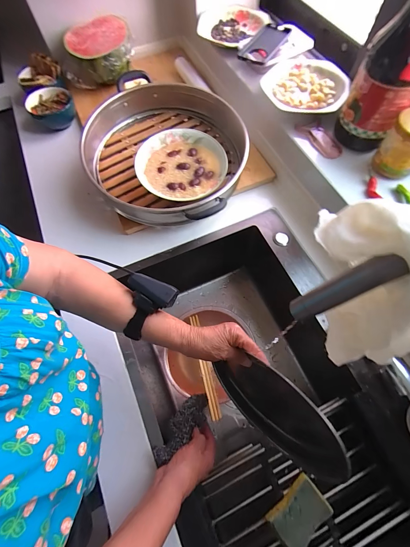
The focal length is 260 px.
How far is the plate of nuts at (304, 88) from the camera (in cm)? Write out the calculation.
Edges: (260, 81), (349, 88)
True size ≈ 21.1 cm
Apparent size = √((349 - 260)² + (88 - 81)²) = 89 px
Depth = focal length × true size / apparent size = 260 × 21.1 / 89 = 61.6 cm
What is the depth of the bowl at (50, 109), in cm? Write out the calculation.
Edges: (25, 108), (75, 108)
True size ≈ 13.9 cm
Apparent size = 75 - 25 = 50 px
Depth = focal length × true size / apparent size = 260 × 13.9 / 50 = 72.3 cm
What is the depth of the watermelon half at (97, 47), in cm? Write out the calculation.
Edges: (96, 17), (96, 88)
True size ≈ 20.0 cm
Apparent size = 88 - 17 = 71 px
Depth = focal length × true size / apparent size = 260 × 20.0 / 71 = 73.2 cm
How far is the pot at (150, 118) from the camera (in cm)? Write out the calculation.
Edges: (80, 154), (248, 154)
True size ≈ 39.7 cm
Apparent size = 248 - 80 = 168 px
Depth = focal length × true size / apparent size = 260 × 39.7 / 168 = 61.4 cm
